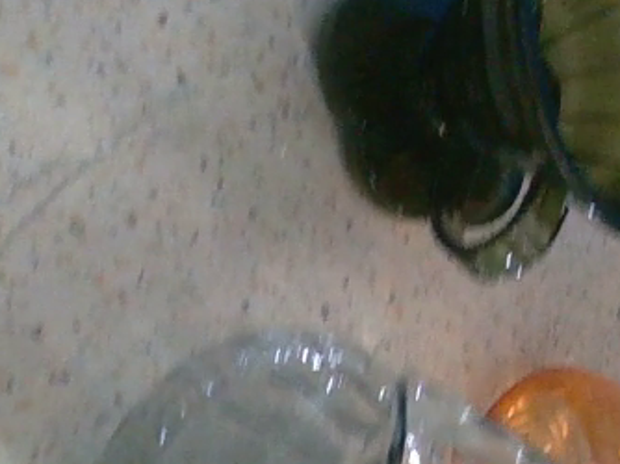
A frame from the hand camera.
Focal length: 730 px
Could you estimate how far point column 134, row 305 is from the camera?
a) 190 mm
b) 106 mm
a)
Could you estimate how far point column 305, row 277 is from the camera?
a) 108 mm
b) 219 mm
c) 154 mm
b)
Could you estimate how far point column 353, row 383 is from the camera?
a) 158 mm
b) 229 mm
b)
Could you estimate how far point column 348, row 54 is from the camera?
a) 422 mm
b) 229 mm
b)
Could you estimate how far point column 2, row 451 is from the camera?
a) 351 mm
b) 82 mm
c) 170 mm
c)
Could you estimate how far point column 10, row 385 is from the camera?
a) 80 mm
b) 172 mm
b)
